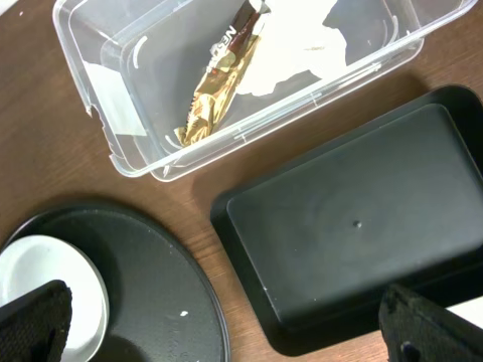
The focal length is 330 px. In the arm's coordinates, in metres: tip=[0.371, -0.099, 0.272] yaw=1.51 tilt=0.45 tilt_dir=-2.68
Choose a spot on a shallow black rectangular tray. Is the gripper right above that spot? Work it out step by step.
Shallow black rectangular tray: at (401, 207)
Going straight down, the gripper lands at: (283, 202)
Gap right in the image ≈ 0.120 m
Gap up in the image ≈ -0.002 m
Image right, in the arm's axes = (cos(yaw), sin(yaw)) = (cos(1.51), sin(1.51)) = (0.061, 0.998)
Image up, in the arm's axes = (-sin(yaw), cos(yaw)) = (-0.998, 0.061)
Move = gap right * image right + gap up * image up = 0.120 * (0.061, 0.998) + (-0.002) * (-0.998, 0.061) = (0.009, 0.120) m
Target = tip + move = (0.371, -0.099) + (0.009, 0.120) = (0.380, 0.021) m
Distance to move = sqrt(0.009^2 + 0.120^2) = 0.120 m
Lined up (within 0.02 m)? 0.120 >= 0.02, so no
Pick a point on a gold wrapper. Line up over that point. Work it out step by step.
Gold wrapper: at (231, 51)
Going straight down, the gripper lands at: (283, 202)
Gap right in the image ≈ -0.044 m
Gap up in the image ≈ 0.146 m
Image right, in the arm's axes = (cos(yaw), sin(yaw)) = (cos(1.51), sin(1.51)) = (0.061, 0.998)
Image up, in the arm's axes = (-sin(yaw), cos(yaw)) = (-0.998, 0.061)
Move = gap right * image right + gap up * image up = -0.044 * (0.061, 0.998) + 0.146 * (-0.998, 0.061) = (-0.148, -0.035) m
Target = tip + move = (0.371, -0.099) + (-0.148, -0.035) = (0.223, -0.134) m
Distance to move = sqrt((-0.148)^2 + (-0.035)^2) = 0.152 m
Already lined up (within 0.02 m)? 0.152 >= 0.02, so no
